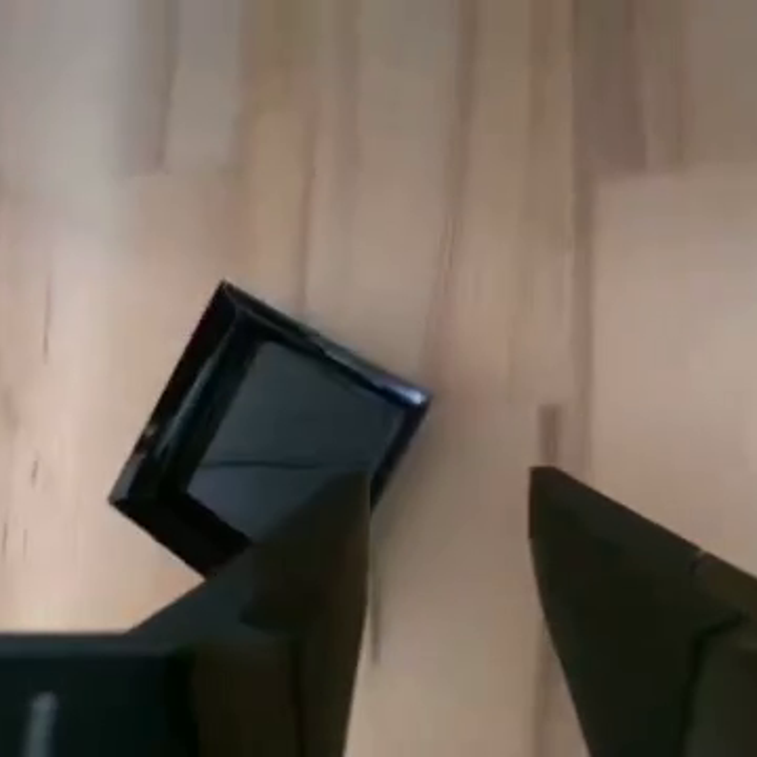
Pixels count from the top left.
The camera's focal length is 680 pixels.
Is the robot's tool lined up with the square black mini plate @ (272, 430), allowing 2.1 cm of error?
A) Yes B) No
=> B) No
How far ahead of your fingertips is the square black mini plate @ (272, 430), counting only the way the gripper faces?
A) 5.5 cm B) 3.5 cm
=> A) 5.5 cm
